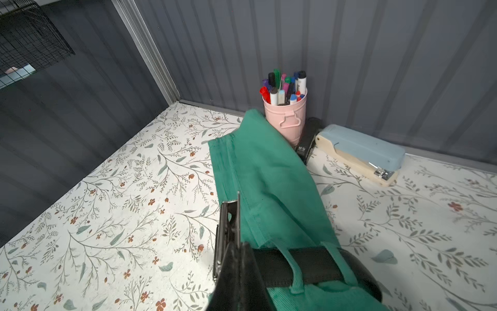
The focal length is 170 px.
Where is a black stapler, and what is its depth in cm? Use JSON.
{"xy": [306, 140], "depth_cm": 37.5}
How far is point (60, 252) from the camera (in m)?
0.38
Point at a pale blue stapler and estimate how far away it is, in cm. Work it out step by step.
Position in the image: (360, 153)
Edges: (351, 167), (365, 134)
Apparent size = sqrt((365 - 351)^2 + (167 - 134)^2) = 36 px
Physical size ≈ 6.5 cm
Distance = focal length * physical size / apparent size = 170 * 6.5 / 36 = 30.7 cm
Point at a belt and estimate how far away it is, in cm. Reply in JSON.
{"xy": [306, 265], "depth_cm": 20.2}
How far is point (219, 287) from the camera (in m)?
0.06
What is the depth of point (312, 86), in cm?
40.4
